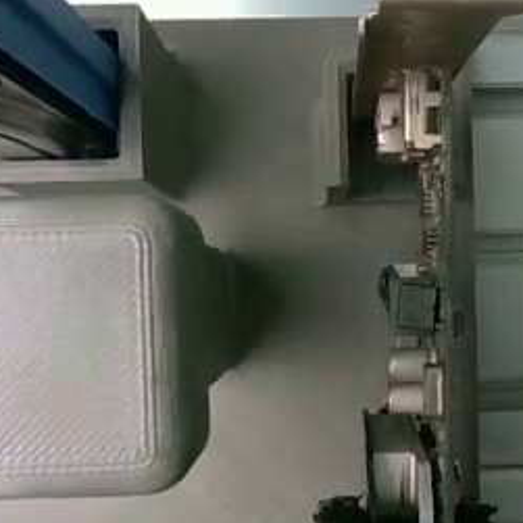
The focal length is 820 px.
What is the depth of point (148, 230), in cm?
7.6
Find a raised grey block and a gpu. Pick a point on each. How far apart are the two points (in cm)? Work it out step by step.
Raised grey block: pixel (42, 332), depth ≈ 7.5 cm
Gpu: pixel (434, 324), depth ≈ 14.8 cm
Gap in the image plane ≈ 4.3 cm
Depth gap = 14.8 - 7.5 = 7.3 cm
Straight-line distance = √(gap in the image plane² + depth gap²) = √(4.3² + 7.3²) = 8.5 cm
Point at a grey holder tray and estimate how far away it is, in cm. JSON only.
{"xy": [271, 198], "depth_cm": 21.6}
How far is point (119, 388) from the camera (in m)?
0.07
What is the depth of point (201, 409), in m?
0.09
